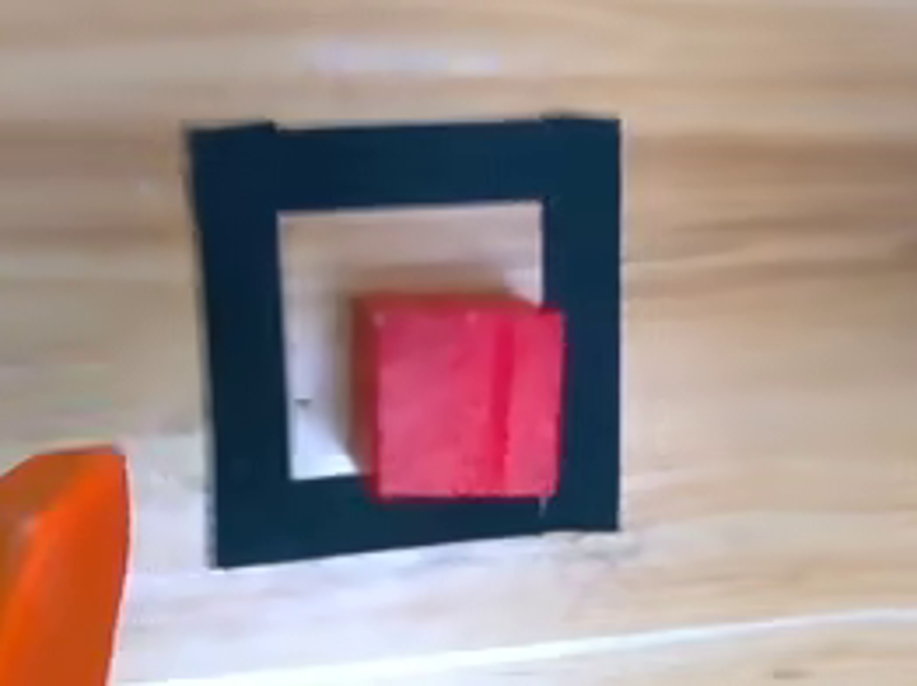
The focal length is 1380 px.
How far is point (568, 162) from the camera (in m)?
0.330
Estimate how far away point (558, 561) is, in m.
0.346
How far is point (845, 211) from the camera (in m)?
0.346
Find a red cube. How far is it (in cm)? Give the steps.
Position in the image: (460, 372)
Edge pixels: (458, 295), (458, 498)
Size in pixels = 498 − 295 = 203 px
Physical size ≈ 4.3 cm
Depth = focal length × physical size / size in pixels = 1380 × 4.3 / 203 = 29.2 cm
